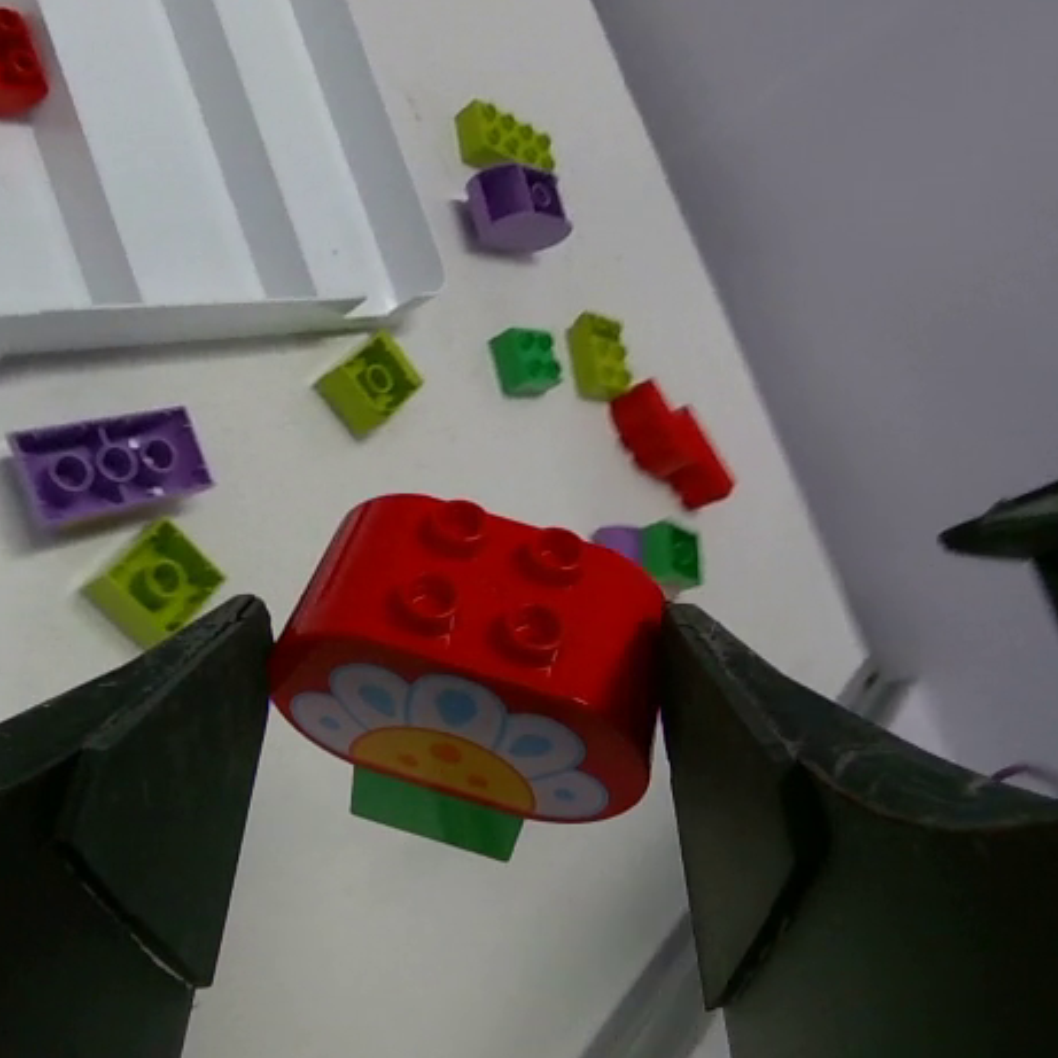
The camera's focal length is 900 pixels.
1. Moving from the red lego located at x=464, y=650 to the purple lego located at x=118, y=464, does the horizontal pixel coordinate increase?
no
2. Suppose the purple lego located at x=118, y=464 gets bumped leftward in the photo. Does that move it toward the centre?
no
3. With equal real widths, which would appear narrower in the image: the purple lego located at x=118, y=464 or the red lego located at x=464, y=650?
the purple lego
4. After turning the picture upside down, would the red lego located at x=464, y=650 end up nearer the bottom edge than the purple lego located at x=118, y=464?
no
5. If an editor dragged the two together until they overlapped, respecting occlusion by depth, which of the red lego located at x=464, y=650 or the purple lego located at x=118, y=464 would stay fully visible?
the red lego
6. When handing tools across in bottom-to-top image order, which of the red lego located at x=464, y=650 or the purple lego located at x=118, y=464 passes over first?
the red lego
